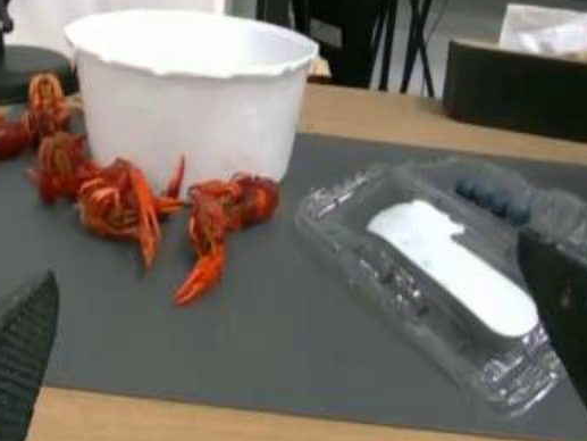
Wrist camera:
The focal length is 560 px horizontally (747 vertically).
[request] Identify the one closer to the camera: the surface at (x=10, y=60) or the lid located at (x=445, y=271).
[reply] The lid located at (x=445, y=271)
[request] Identify the one closer to the camera: the surface at (x=290, y=132) or the surface at (x=91, y=433).
[reply] The surface at (x=91, y=433)
[request] Identify the one closer to the camera: the surface at (x=360, y=63) or the surface at (x=170, y=56).
[reply] The surface at (x=170, y=56)
[request] Identify the one closer to the camera: the surface at (x=471, y=76) or the surface at (x=35, y=110).
[reply] The surface at (x=35, y=110)
[request] Distance of the surface at (x=360, y=63) relative to the lid located at (x=445, y=271)?
[reply] About 2.327 m
